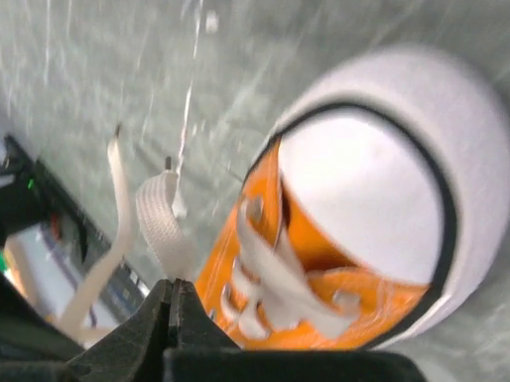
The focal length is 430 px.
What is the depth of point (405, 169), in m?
0.11
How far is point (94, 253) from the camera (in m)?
0.48
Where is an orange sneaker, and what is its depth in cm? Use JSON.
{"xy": [365, 226], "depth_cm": 12.7}
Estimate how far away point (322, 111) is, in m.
0.12
